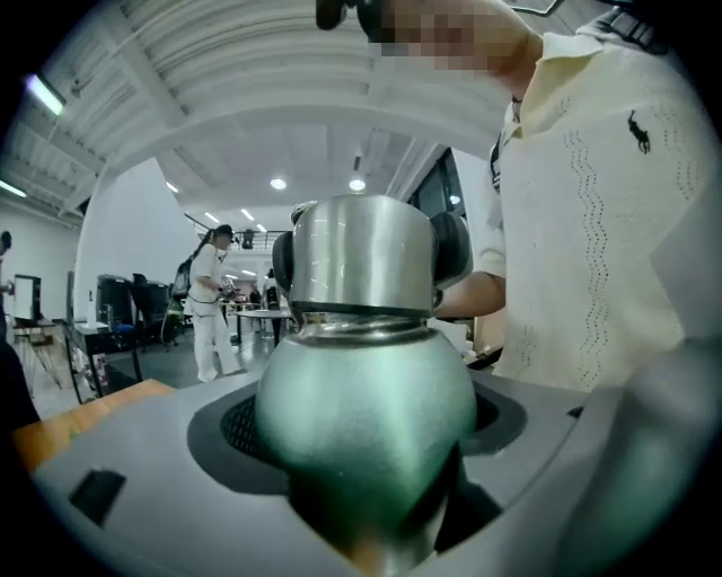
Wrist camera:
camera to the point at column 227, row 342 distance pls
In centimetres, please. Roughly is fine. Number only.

139

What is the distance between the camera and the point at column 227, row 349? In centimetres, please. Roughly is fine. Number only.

138

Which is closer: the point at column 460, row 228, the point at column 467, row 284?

point at column 460, row 228

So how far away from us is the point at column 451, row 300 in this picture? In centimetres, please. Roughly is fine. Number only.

30

